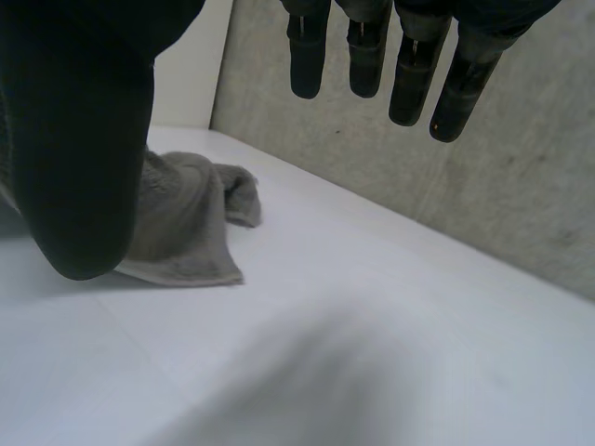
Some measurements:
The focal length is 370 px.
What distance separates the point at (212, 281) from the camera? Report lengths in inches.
Roughly 12.4 in

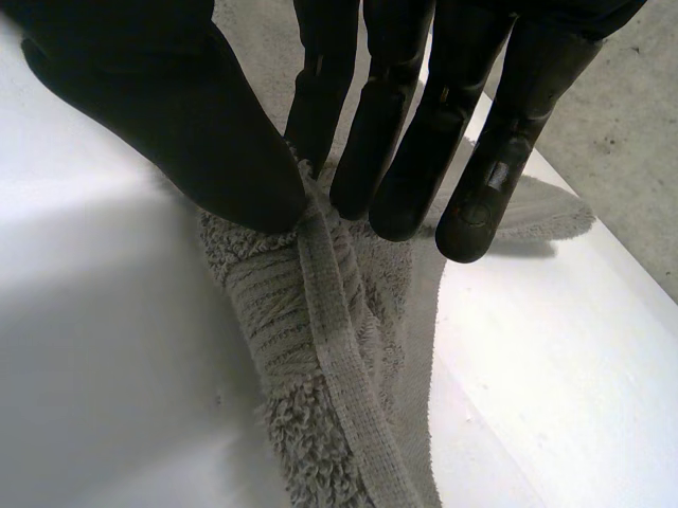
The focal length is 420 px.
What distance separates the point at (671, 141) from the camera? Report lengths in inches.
Roughly 21.3 in

